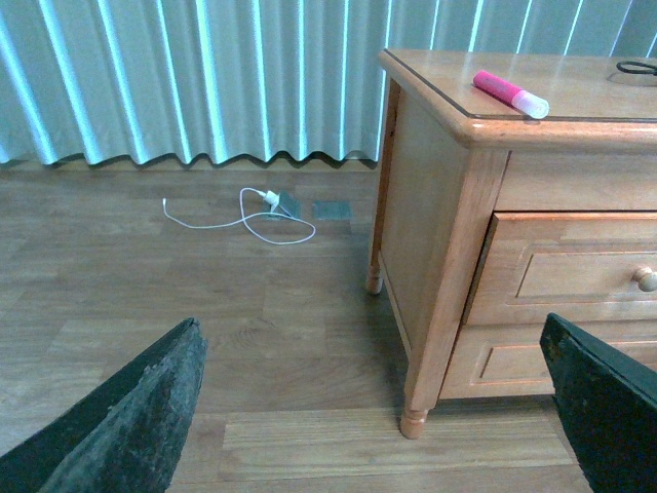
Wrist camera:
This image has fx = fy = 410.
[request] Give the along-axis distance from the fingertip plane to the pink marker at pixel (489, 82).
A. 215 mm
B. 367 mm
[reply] B. 367 mm
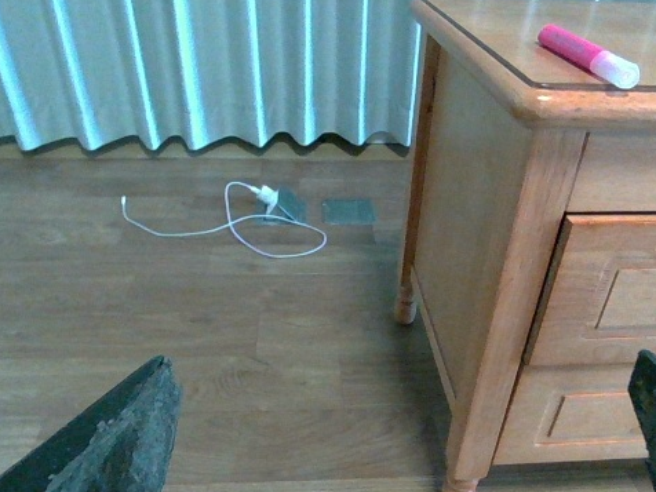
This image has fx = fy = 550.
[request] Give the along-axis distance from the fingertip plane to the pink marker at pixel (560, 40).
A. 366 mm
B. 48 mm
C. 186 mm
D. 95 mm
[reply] A. 366 mm
